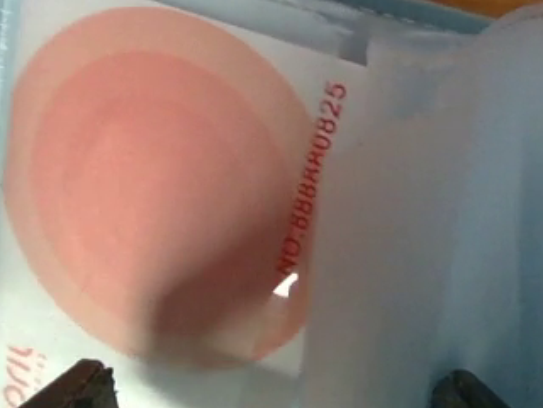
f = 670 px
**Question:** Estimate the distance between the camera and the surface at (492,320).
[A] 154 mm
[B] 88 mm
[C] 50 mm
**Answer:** B

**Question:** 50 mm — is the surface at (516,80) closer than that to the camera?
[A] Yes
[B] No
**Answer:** B

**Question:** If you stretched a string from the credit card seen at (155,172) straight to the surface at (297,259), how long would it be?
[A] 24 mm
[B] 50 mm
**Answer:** A

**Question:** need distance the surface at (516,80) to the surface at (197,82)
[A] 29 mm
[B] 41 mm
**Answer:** B

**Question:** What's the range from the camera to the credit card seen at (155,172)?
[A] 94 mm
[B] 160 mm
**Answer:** A

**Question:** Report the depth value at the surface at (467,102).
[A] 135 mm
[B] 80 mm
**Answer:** B

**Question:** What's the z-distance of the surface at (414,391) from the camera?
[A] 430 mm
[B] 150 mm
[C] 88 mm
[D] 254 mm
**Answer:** C

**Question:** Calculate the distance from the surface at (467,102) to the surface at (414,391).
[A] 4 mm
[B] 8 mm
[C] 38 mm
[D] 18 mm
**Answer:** C

